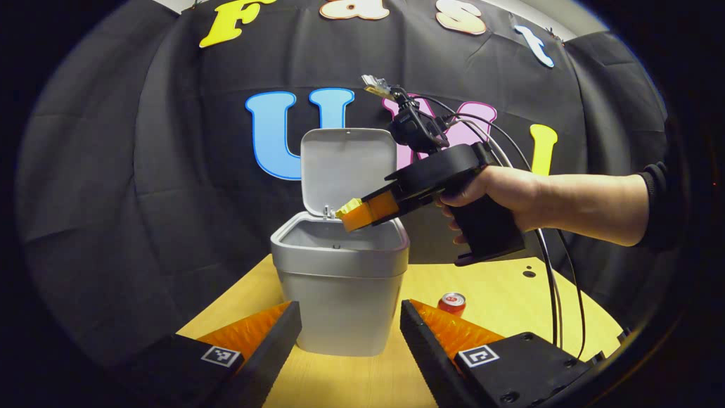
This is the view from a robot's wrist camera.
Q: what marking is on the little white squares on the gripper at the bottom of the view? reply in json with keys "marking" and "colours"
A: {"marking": "square fiducial-style tag", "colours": ["black", "white"]}
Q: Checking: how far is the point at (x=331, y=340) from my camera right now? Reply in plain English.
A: Along the camera's viewing axis, the point at (x=331, y=340) is 34.9 cm out.
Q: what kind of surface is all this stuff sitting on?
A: it's on a light wooden tabletop.
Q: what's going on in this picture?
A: someone is holding a black hand-held gripper with orange and yellow tips over an open bin, with a red can nearby and colourful letters on a dark cloth behind.
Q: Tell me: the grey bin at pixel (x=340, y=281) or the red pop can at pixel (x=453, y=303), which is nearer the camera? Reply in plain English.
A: In this photo, of the grey bin at pixel (x=340, y=281) and the red pop can at pixel (x=453, y=303), the one closer to the camera is the grey bin.
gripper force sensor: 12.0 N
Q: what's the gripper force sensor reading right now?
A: 12.0 N
